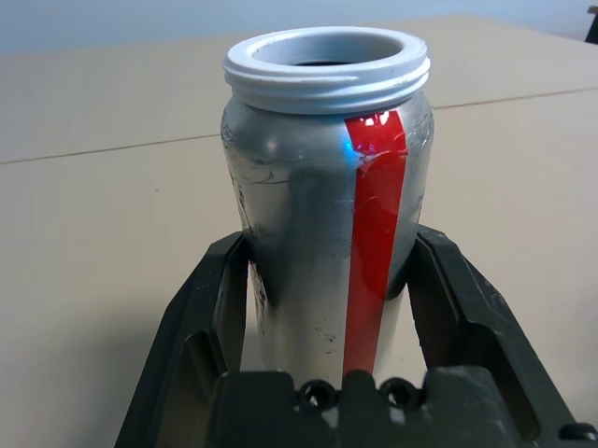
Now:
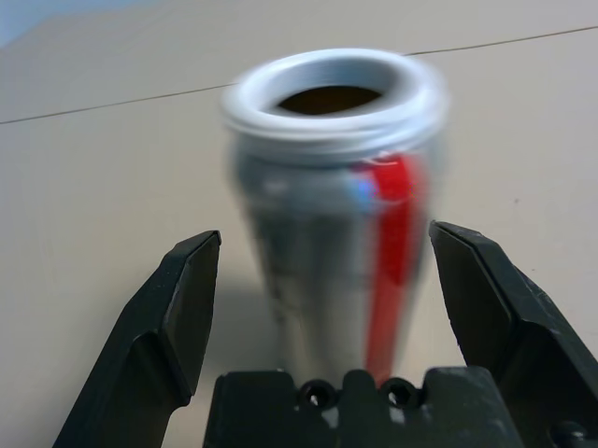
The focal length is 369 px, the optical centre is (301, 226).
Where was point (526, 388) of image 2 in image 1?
on the gripper
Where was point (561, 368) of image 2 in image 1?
on the gripper
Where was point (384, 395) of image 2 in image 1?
on the gripper
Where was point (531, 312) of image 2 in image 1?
on the gripper
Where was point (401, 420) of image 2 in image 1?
on the gripper
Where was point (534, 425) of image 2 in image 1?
on the gripper
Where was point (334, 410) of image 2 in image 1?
on the gripper
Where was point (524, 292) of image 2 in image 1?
on the gripper
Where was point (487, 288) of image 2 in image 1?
on the gripper
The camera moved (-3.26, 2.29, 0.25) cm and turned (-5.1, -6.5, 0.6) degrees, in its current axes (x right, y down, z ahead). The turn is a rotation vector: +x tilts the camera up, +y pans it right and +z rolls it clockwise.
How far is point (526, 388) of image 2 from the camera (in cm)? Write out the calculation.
Same point in image 1: it moves with the camera, so can't triangulate
Depth by eye ≈ 7.9 cm
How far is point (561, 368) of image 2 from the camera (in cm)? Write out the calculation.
Same point in image 1: it moves with the camera, so can't triangulate
Depth by eye ≈ 7.0 cm
